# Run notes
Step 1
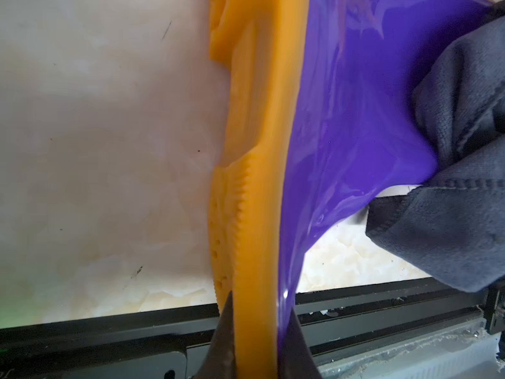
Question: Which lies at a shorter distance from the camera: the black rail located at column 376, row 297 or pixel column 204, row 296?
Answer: pixel column 204, row 296

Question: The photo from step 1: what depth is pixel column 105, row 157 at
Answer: 114mm

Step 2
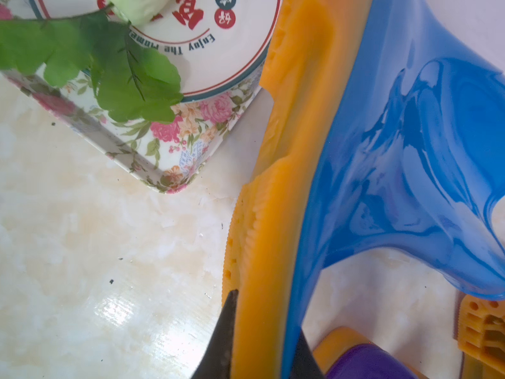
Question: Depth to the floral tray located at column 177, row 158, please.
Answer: 186mm

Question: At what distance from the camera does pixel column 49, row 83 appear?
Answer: 152mm

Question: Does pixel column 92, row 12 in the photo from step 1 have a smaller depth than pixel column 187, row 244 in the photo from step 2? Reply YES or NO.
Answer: YES

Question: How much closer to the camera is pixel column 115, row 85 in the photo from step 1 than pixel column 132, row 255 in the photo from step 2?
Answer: 73mm

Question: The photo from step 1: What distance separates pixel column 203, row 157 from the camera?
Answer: 133mm

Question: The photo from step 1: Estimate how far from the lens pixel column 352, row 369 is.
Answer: 208mm

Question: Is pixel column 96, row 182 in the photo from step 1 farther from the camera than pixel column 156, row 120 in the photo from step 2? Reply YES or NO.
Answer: NO

